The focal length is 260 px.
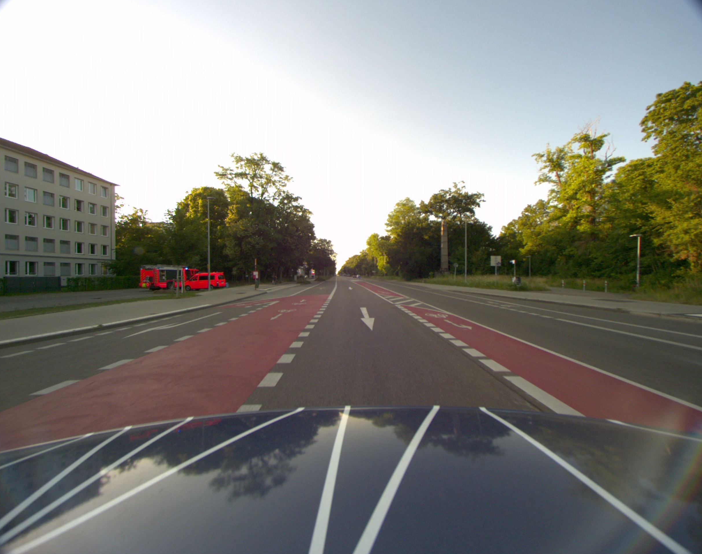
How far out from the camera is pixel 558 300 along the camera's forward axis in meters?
16.3

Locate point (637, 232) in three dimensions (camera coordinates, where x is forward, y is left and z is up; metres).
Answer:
(21.43, -23.12, 3.63)

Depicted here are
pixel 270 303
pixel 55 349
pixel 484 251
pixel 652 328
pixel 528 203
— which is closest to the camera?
pixel 55 349

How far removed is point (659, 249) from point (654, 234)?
2.43 m

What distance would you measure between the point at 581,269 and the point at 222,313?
41.0 m

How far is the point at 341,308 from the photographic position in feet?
42.3

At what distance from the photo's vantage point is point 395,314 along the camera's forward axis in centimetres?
1066

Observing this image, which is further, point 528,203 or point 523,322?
point 528,203

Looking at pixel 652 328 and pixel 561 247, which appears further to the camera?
pixel 561 247

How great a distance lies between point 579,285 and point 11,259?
215 ft

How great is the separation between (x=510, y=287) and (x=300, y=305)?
19.8 m

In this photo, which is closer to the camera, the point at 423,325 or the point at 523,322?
the point at 423,325

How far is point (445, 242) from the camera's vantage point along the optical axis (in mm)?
51374

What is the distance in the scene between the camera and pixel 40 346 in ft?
23.9

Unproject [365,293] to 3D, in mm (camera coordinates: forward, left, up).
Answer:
(21716, -1199, -1366)

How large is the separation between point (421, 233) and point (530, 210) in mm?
38412

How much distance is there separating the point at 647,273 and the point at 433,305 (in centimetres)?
2329

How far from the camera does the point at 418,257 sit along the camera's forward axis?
5049 centimetres

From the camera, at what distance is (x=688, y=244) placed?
63.4 ft

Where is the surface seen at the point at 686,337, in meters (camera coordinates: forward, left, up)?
(7.25, -9.11, -1.65)

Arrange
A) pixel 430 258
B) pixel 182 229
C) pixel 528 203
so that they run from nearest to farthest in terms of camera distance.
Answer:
pixel 182 229
pixel 430 258
pixel 528 203

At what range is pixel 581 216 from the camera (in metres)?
33.5

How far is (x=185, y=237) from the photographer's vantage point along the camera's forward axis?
18.1m
